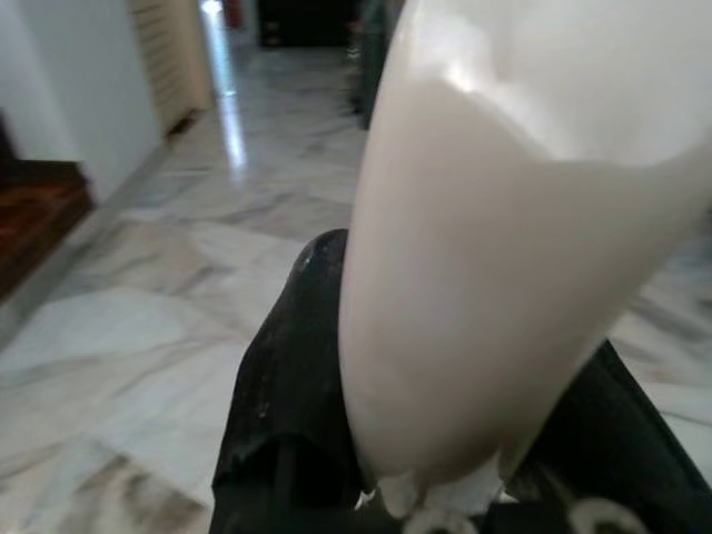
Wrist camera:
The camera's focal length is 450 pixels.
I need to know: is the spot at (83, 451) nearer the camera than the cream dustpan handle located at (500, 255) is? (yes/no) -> no
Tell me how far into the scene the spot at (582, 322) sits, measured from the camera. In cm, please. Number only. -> 6.7
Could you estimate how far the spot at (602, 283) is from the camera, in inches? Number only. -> 2.4
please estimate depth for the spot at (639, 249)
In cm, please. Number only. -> 6.1
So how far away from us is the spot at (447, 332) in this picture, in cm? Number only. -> 7.1
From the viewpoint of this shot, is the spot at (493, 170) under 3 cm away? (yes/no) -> no
